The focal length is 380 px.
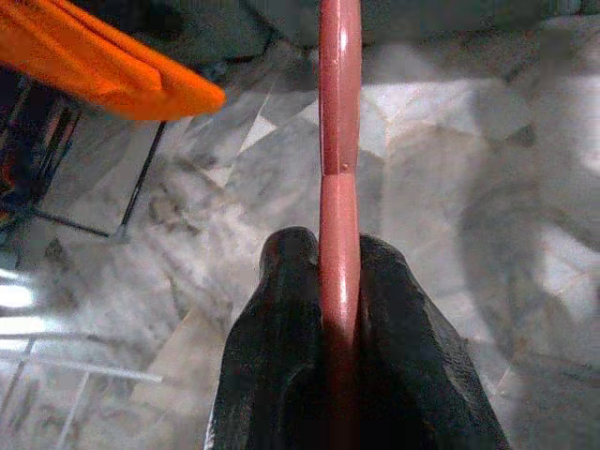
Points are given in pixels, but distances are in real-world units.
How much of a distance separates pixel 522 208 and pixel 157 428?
1.000m

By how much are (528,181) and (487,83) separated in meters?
0.264

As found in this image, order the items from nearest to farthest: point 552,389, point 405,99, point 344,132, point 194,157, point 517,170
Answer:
point 344,132, point 552,389, point 517,170, point 405,99, point 194,157

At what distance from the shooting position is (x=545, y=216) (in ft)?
2.386

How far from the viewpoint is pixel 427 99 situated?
0.923 meters

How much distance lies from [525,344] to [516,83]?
56.6 centimetres

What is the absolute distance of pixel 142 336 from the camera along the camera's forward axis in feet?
3.648

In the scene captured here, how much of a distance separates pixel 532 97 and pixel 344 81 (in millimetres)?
933

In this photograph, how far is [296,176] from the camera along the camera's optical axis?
1026 mm

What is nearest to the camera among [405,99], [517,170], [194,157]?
[517,170]

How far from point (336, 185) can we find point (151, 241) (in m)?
1.261

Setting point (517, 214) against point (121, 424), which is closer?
point (517, 214)

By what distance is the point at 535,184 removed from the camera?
0.757 m

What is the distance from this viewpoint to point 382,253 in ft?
0.244

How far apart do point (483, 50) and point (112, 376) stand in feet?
4.348

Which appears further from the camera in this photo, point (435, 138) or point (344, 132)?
point (435, 138)

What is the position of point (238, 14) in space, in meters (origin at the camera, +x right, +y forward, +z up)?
(-0.177, 1.038, 0.573)

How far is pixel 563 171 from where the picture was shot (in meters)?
0.742

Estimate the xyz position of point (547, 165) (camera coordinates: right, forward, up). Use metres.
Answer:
(0.492, 0.761, 0.117)

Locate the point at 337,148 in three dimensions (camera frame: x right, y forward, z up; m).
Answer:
(0.007, 0.077, 0.015)

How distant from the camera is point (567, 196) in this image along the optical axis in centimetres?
72.0

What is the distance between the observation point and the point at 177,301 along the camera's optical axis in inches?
42.79

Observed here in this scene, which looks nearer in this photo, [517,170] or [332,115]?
[332,115]
